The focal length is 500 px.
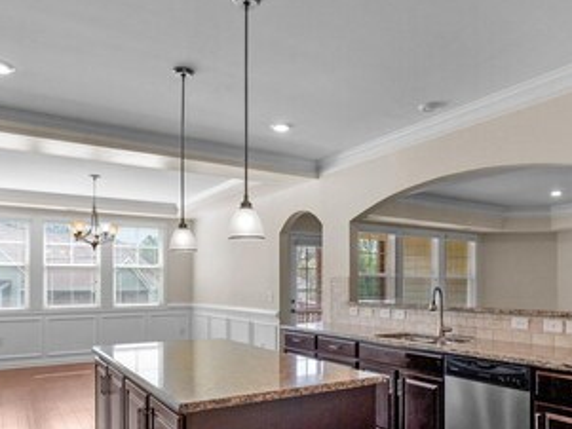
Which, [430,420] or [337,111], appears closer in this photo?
[430,420]

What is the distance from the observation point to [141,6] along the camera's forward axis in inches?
106

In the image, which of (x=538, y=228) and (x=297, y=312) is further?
(x=538, y=228)

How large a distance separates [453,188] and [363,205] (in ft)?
7.27

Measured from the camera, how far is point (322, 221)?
566 cm

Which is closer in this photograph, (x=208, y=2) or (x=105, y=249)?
(x=208, y=2)

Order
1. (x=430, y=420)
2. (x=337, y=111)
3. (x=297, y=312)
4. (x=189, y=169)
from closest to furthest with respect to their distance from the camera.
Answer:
(x=430, y=420) < (x=337, y=111) < (x=189, y=169) < (x=297, y=312)

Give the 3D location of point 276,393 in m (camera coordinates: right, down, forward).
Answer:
(-0.03, 0.72, 1.91)

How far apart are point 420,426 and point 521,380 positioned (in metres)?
0.90

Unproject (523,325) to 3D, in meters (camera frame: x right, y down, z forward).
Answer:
(1.68, 0.80, 3.40)

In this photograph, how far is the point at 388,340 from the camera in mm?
3669

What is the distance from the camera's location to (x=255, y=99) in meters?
3.93

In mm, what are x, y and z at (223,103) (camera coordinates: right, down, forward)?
(-463, -801, 4000)

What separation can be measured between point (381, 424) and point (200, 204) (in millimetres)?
5223

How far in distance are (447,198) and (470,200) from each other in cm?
47

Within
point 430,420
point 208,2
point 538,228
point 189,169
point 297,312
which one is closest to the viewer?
point 208,2

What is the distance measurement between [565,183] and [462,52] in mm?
4050

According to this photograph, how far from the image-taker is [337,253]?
5.31 metres

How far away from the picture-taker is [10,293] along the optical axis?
306 inches

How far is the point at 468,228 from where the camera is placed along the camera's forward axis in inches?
312

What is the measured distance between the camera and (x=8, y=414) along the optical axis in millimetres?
4788

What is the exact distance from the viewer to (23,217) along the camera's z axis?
7980 mm

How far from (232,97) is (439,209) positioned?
4470 mm
